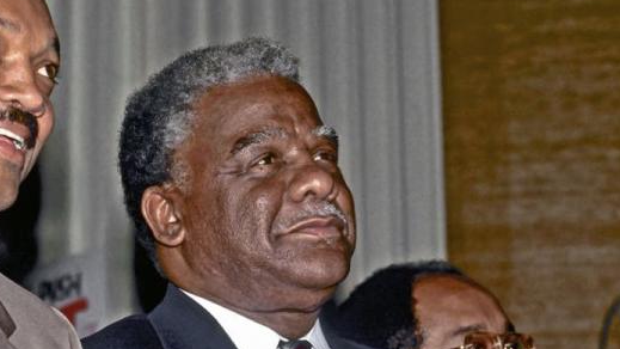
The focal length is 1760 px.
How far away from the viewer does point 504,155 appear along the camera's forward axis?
5.46 metres

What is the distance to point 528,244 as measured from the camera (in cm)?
538

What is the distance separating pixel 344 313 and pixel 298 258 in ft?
4.41

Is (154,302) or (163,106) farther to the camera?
(154,302)

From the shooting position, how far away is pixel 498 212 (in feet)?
17.8

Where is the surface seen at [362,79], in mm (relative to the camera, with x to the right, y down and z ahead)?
(161, -290, 5371)

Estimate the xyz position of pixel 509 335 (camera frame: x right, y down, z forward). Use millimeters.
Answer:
(442, 356, 3904)

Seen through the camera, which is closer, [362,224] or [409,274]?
[409,274]

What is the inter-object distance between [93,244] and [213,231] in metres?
2.30

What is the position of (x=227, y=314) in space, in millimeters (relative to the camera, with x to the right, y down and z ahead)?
(-140, 239, 2992)

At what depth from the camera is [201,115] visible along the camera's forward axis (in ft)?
10.4

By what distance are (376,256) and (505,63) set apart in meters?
0.78

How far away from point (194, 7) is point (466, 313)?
1.90m

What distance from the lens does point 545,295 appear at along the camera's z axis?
533cm

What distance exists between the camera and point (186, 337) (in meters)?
2.87

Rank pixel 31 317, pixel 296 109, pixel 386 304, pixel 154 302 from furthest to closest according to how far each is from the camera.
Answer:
1. pixel 154 302
2. pixel 386 304
3. pixel 296 109
4. pixel 31 317

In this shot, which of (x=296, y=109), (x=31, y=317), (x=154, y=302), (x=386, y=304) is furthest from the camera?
(x=154, y=302)

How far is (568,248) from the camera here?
5.35m

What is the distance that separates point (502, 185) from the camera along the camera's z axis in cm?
545

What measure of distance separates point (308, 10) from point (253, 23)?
176 millimetres

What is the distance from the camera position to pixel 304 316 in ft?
9.86

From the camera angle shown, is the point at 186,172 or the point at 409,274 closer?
the point at 186,172

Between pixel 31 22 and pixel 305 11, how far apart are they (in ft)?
9.94
